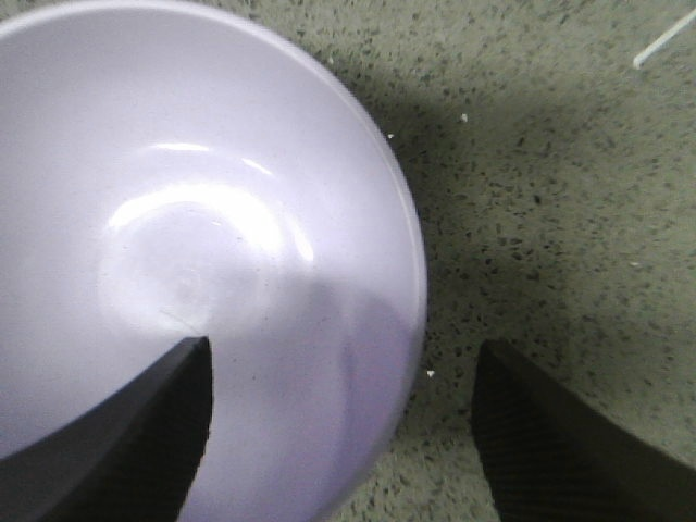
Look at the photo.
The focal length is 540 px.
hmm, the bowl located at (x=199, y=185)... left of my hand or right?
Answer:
Left for the bowl located at (x=199, y=185).
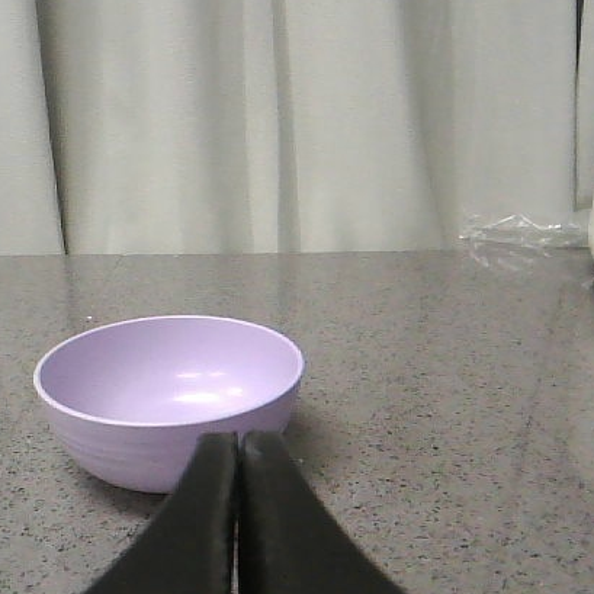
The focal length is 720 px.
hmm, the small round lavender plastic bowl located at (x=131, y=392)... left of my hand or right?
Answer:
Left for the small round lavender plastic bowl located at (x=131, y=392).
